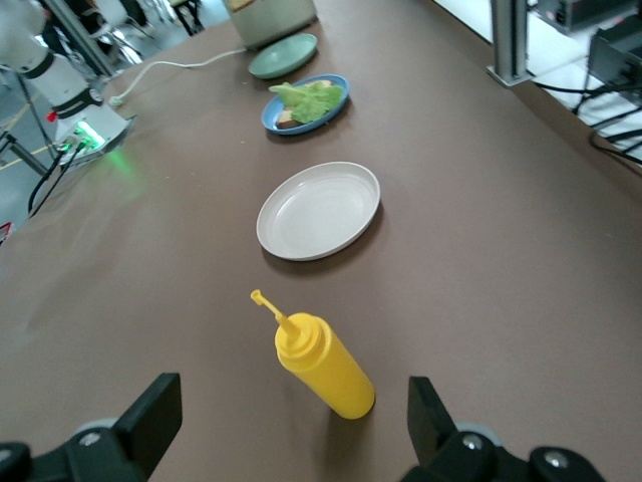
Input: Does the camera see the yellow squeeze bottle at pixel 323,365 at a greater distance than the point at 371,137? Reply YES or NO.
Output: NO.
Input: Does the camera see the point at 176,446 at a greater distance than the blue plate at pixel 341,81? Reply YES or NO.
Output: NO.
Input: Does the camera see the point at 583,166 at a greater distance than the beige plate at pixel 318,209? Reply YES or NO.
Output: NO.
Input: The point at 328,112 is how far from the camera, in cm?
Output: 75 centimetres.
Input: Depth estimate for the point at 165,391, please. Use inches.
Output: 5 inches.
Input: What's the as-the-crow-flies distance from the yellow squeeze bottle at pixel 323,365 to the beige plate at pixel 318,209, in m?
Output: 0.34 metres.
